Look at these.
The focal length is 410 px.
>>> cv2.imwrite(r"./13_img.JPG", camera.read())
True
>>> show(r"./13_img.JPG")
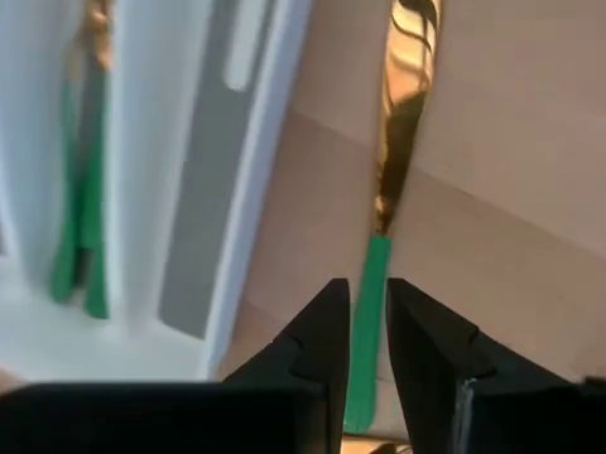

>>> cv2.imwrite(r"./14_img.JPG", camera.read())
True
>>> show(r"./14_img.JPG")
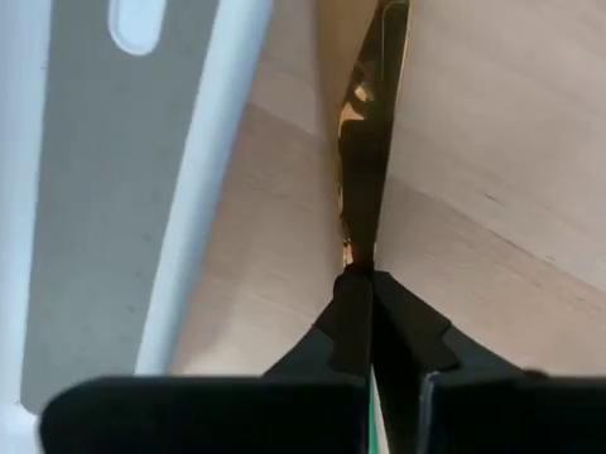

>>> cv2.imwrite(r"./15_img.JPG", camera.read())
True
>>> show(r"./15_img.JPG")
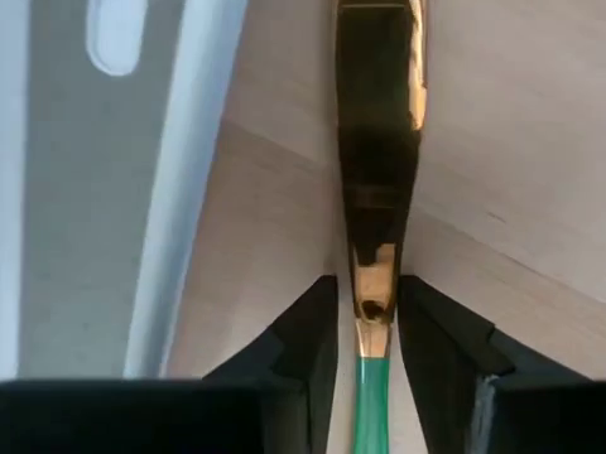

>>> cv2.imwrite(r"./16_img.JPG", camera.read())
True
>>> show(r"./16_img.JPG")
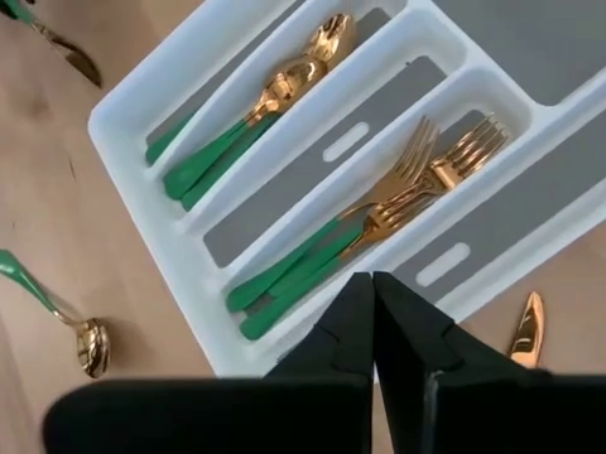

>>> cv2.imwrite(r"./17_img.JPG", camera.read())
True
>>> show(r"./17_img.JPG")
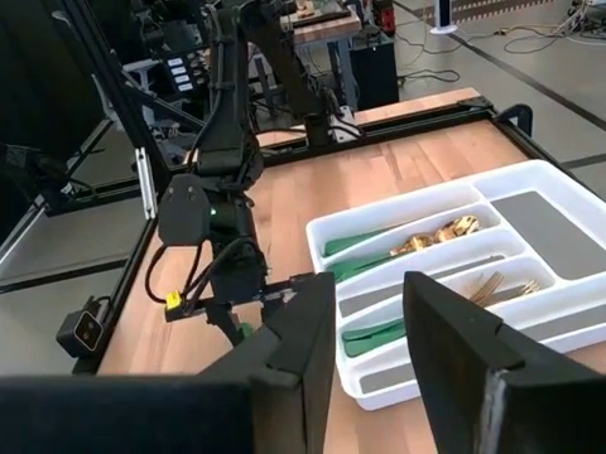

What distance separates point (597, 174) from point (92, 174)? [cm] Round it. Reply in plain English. The straight-line distance between point (597, 174) and point (92, 174) is 335 cm.
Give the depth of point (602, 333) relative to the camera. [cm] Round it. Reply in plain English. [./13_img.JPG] Point (602, 333) is at a depth of 16 cm.
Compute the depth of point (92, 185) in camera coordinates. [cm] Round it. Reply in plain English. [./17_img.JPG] The distance from the camera to point (92, 185) is 105 cm.
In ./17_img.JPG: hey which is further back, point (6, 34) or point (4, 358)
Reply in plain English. Of the pair point (6, 34) and point (4, 358), the one farther out is point (6, 34).
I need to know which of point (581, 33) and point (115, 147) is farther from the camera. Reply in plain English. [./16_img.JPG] Comparing point (581, 33) with point (115, 147), the object at greater depth is point (115, 147).
